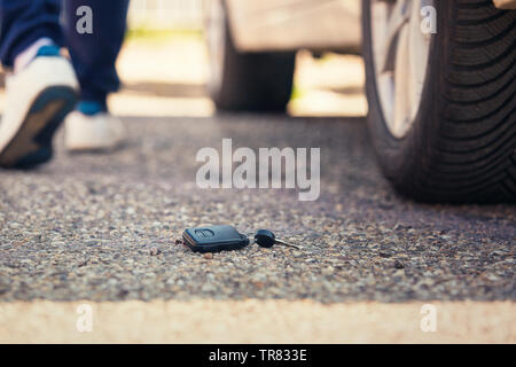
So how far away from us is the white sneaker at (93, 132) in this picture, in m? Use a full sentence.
Looking through the camera, the white sneaker at (93, 132) is about 2.25 m away.
